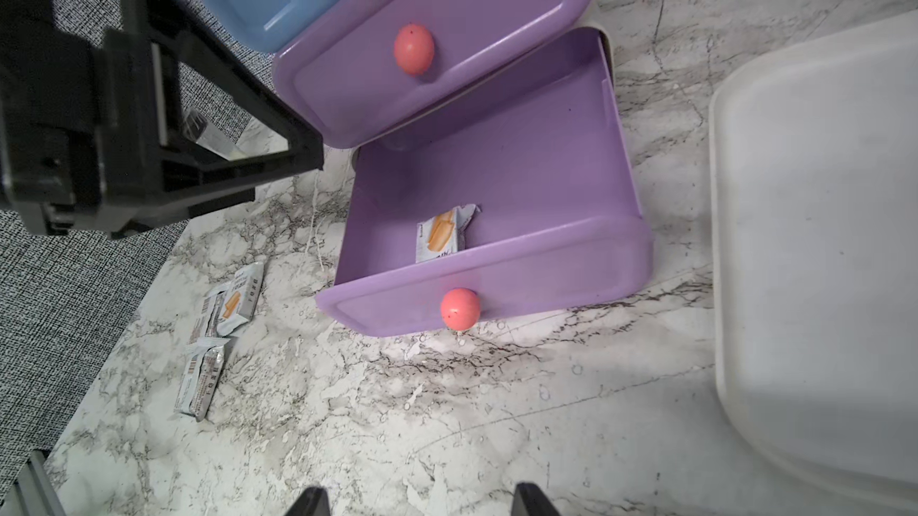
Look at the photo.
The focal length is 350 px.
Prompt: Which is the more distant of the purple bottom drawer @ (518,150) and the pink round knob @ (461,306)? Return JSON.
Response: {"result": "purple bottom drawer"}

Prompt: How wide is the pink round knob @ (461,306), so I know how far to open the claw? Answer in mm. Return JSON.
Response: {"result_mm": 23}

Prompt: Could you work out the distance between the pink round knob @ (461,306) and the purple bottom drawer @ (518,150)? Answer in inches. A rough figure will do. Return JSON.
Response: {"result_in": 6}

